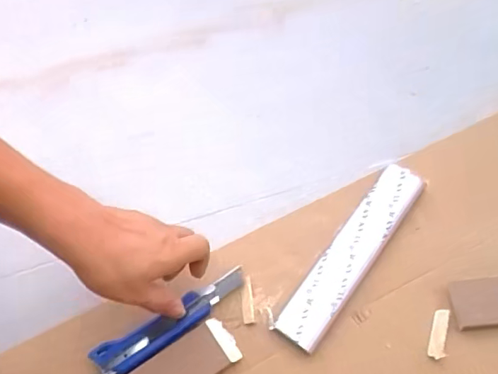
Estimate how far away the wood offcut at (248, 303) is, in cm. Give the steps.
Edge pixels: (245, 276), (249, 324)
Physical size ≈ 5.2 cm
Apparent size = √((249 − 245)² + (324 − 276)²) = 48 px
Focal length ≈ 520 px
Distance from the camera = focal length × physical size / apparent size = 520 × 5.2 / 48 = 56.3 cm
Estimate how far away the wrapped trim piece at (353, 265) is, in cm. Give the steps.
Edge pixels: (408, 169), (290, 340)
Physical size ≈ 23.1 cm
Apparent size = √((408 − 290)² + (340 − 169)²) = 208 px
Distance from the camera = focal length × physical size / apparent size = 520 × 23.1 / 208 = 57.8 cm
